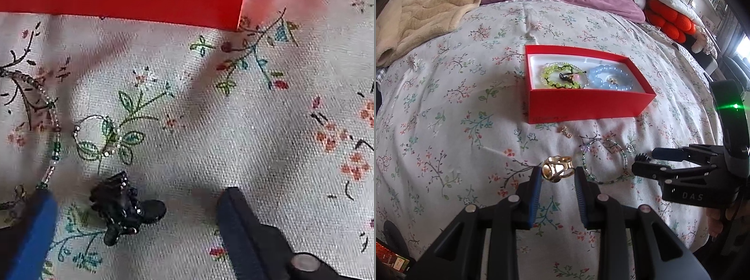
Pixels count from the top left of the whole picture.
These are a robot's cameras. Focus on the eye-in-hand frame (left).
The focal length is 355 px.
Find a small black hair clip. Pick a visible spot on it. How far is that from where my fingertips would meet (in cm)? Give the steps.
Where the fingertips would meet: pixel (141, 202), depth: about 12.9 cm
Small black hair clip: pixel (126, 207), depth: about 11.9 cm
Ahead = object depth - fingertip depth = 11.9 - 12.9 = -1.0 cm
Right of the fingertips: about -0.5 cm
Down from the fingertips: about -0.1 cm
Total distance = sqrt(ahead^2 + right^2 + down^2) = sqrt((-1.0)^2 + (-0.5)^2 + (-0.1)^2) = 1.1 cm
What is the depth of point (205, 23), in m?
0.138
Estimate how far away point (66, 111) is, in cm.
14.0
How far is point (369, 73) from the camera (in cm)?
11.7
